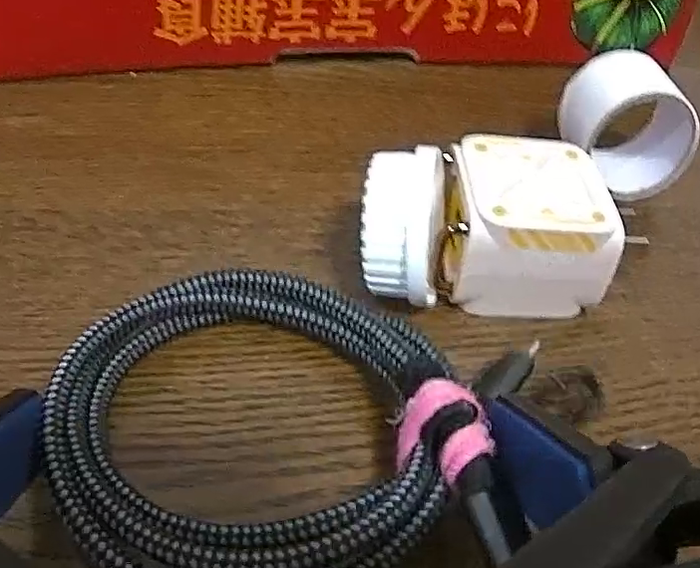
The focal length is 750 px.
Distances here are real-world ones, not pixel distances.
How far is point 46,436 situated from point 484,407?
8.9 cm

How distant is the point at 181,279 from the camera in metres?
0.20

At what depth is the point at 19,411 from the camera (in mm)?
130

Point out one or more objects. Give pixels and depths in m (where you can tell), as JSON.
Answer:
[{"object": "white ribbed cap", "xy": [398, 220], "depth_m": 0.177}, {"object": "coiled braided cable", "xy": [263, 430]}, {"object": "pink strap", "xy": [473, 446], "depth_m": 0.141}, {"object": "white wall charger", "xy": [525, 231], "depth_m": 0.179}, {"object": "white tape ring", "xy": [627, 121]}]

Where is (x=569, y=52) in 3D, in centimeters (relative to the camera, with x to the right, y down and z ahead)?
(9.9, -10.0, 30.7)

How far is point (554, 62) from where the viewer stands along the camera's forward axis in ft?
1.02

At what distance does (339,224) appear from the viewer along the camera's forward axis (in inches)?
8.82

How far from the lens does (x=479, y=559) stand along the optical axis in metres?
0.15

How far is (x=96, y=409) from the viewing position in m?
0.15

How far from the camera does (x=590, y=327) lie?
0.20 metres

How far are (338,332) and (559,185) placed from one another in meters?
0.07

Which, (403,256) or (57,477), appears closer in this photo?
(57,477)

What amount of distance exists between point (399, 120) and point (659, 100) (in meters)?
0.10

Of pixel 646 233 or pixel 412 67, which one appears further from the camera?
pixel 412 67

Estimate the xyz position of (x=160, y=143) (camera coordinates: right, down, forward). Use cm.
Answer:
(-6.5, -4.8, 24.5)

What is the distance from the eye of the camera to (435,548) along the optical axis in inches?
5.82

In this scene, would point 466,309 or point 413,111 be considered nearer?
point 466,309

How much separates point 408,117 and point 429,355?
12.7 cm
